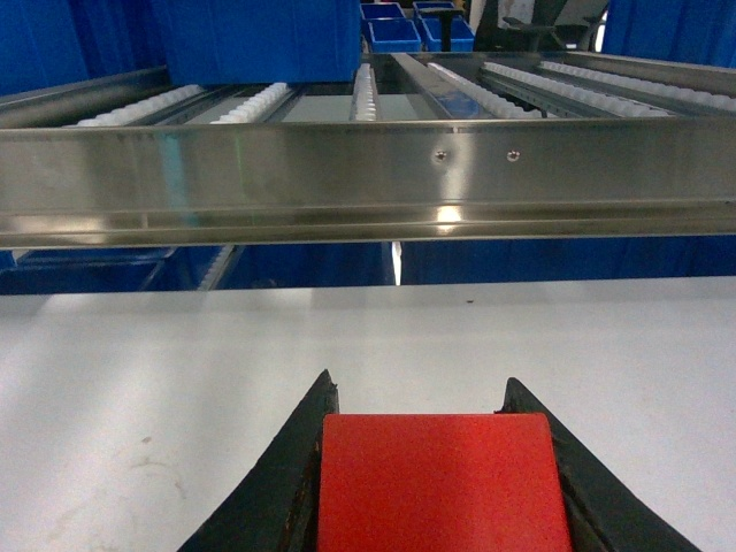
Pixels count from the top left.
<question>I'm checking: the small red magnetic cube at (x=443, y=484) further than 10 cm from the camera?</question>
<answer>Nope</answer>
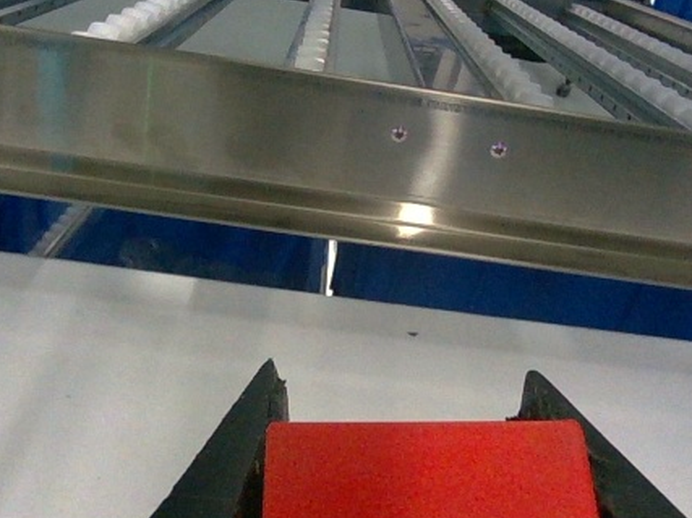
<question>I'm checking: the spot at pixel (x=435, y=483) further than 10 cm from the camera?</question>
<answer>Nope</answer>
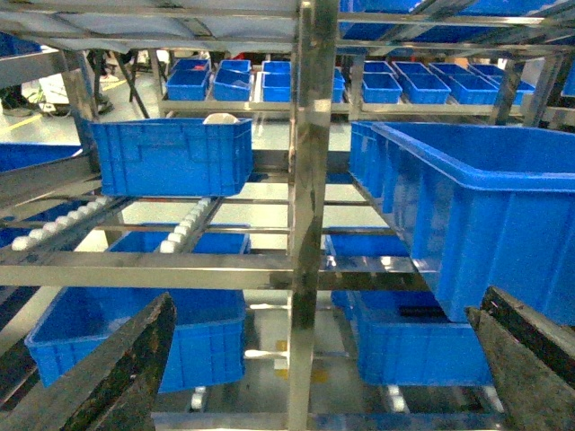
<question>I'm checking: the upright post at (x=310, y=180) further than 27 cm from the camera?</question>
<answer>Yep</answer>
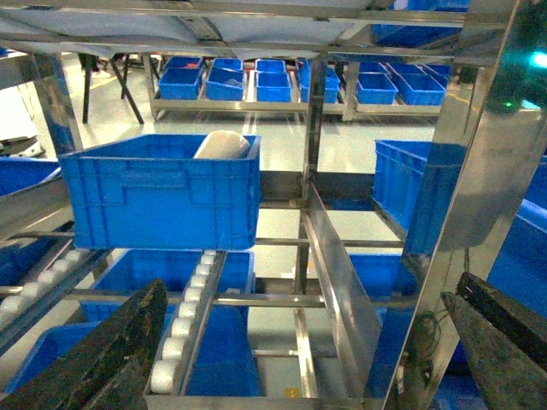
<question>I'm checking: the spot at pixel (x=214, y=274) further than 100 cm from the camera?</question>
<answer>Nope</answer>
